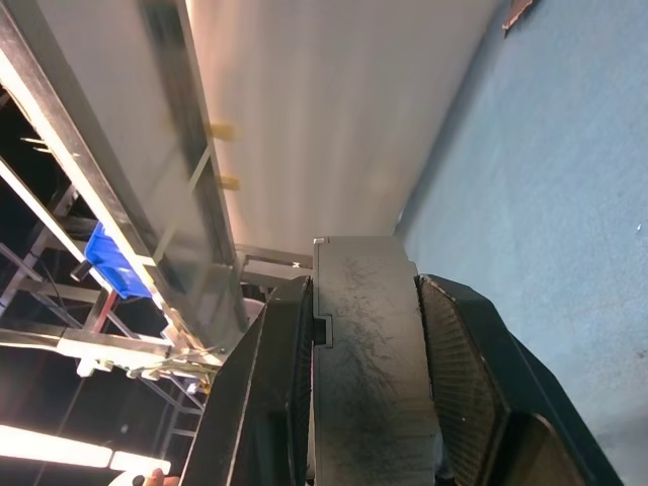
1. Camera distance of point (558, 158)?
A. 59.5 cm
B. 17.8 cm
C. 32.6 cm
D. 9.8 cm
C.
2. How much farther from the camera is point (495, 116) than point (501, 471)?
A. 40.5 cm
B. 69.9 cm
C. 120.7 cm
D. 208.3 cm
A.
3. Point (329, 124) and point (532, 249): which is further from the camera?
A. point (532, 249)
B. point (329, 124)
B.
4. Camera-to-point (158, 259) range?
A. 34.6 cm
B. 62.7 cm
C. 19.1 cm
B.
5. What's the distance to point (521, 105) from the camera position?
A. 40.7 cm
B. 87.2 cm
A.
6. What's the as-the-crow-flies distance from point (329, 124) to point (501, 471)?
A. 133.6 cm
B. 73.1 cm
B.
